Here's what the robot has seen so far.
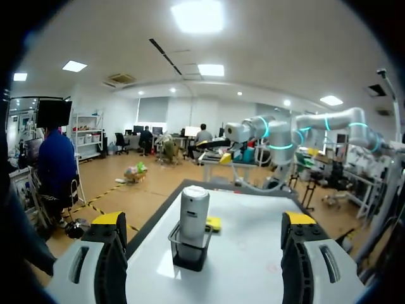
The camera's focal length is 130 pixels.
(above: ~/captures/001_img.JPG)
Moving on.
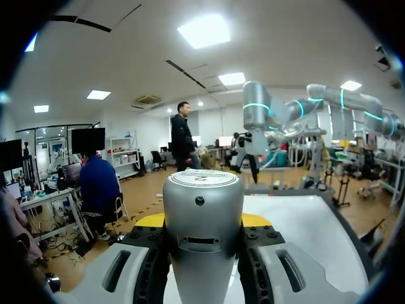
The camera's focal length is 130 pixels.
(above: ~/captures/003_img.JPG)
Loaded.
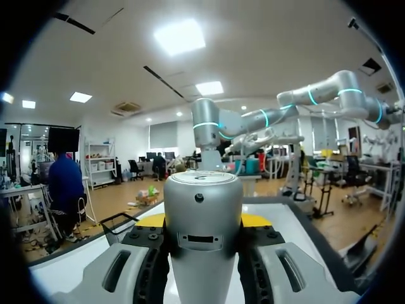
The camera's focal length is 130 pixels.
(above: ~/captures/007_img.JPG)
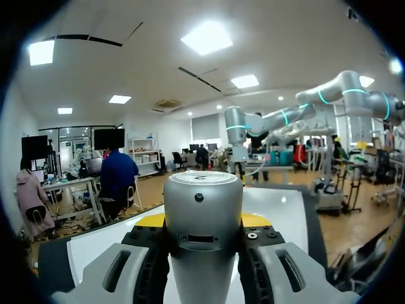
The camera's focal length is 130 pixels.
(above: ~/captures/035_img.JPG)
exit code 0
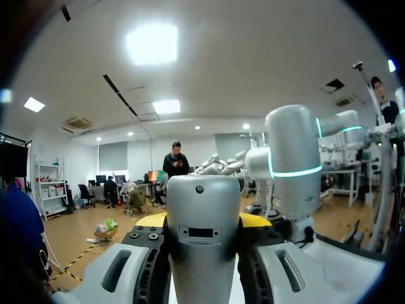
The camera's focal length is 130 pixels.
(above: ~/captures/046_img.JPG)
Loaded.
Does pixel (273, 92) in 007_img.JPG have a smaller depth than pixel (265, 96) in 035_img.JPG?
yes
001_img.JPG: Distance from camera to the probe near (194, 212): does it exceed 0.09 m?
yes
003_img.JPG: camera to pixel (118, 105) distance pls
roughly 3.6 m
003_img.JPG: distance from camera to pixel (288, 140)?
roughly 1.5 m
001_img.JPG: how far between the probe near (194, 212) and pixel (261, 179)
roughly 3.4 m
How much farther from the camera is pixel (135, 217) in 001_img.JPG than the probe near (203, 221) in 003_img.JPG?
1.3 m
